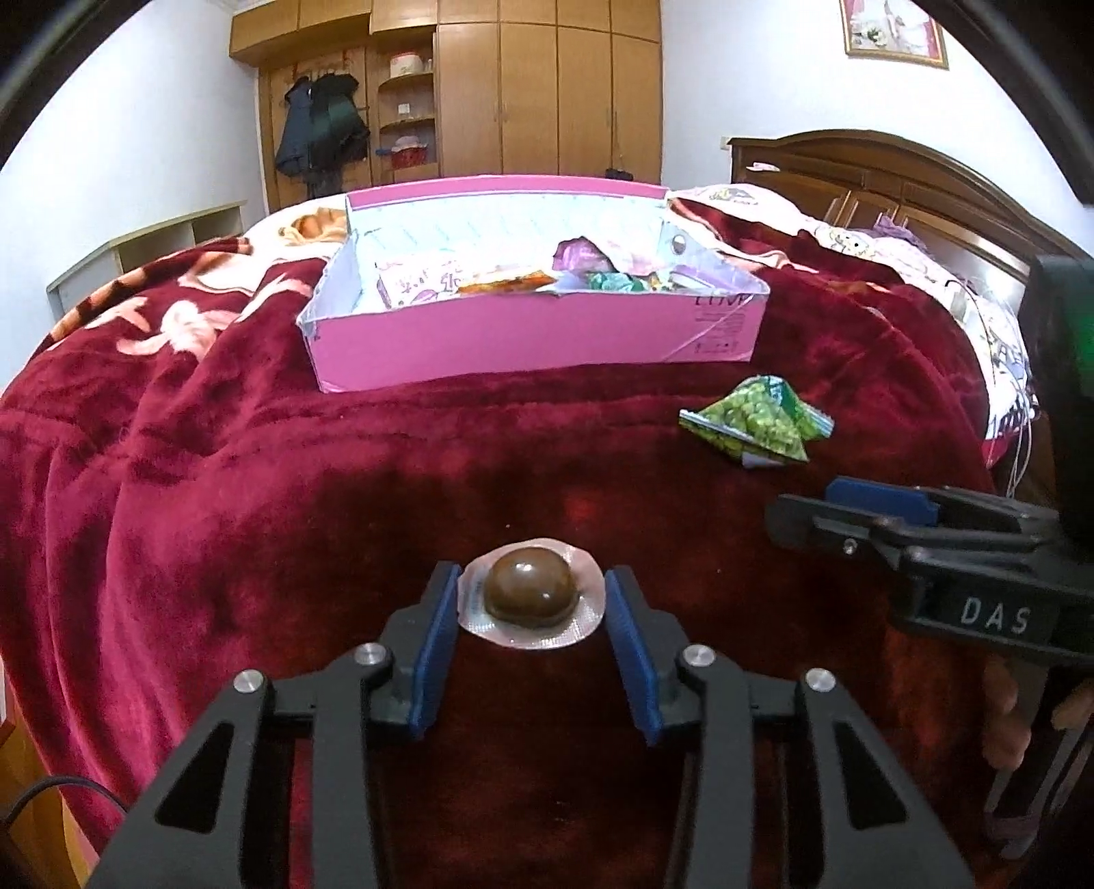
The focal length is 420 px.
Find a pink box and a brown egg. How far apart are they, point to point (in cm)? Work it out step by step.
Pink box: pixel (359, 350), depth: about 19.4 cm
Brown egg: pixel (530, 587), depth: about 10.9 cm
Difference in the image plane: about 12.6 cm
Depth difference = 19.4 - 10.9 = 8.5 cm
Straight-line distance = sqrt(difference in the image plane^2 + depth difference^2) = sqrt(12.6^2 + 8.5^2) = 15.2 cm
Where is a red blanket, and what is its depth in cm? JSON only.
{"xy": [203, 517], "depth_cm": 12.1}
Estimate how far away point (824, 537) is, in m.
0.107
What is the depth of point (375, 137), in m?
2.245
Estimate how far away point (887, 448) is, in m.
0.171
